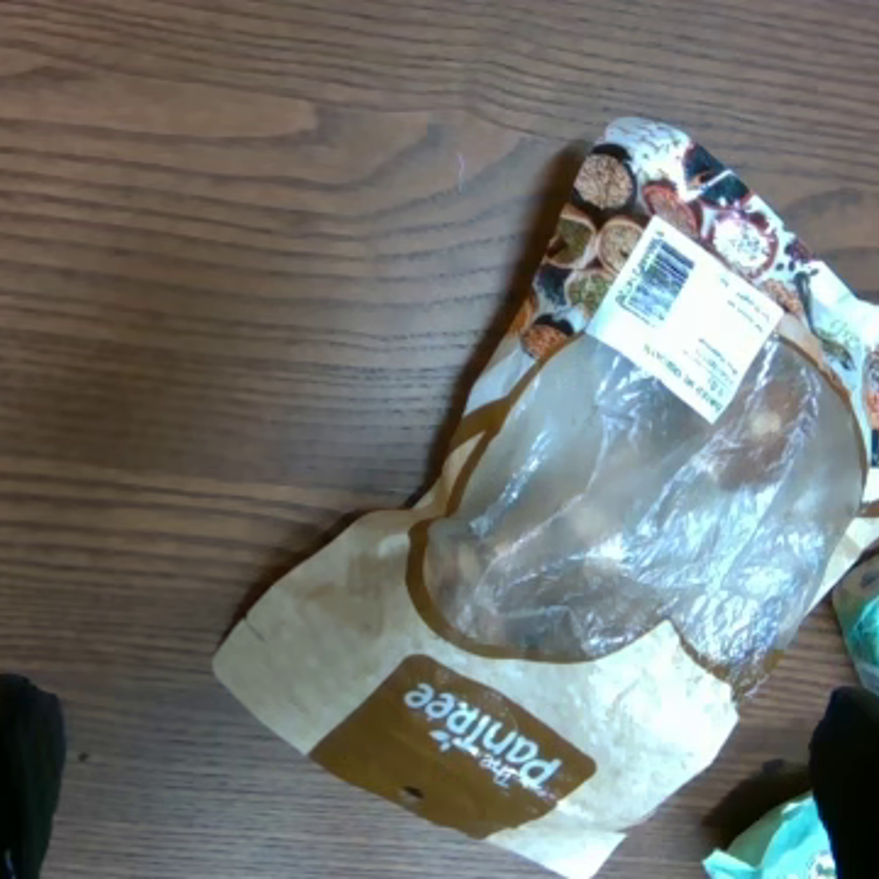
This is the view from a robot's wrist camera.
Q1. Where does the tan-and-brown crinkly plastic snack bag at pixel <506, 655> sit, left or right, with respect to the gripper?
A1. Right

Q2. would 300 millimetres of forward travel leave the gripper short of the white barcode sticker at pixel <684, 318>
Answer yes or no.
A2. No

Q3. How far across, left or right, is the white barcode sticker at pixel <684, 318> from the jaws? Don't use digits.
A3. Seventy-one millimetres to the right

Q4. What's the forward offset of the tan-and-brown crinkly plastic snack bag at pixel <506, 655> from the fingertips along the tool axis? Don't use digits.
A4. One hundred four millimetres

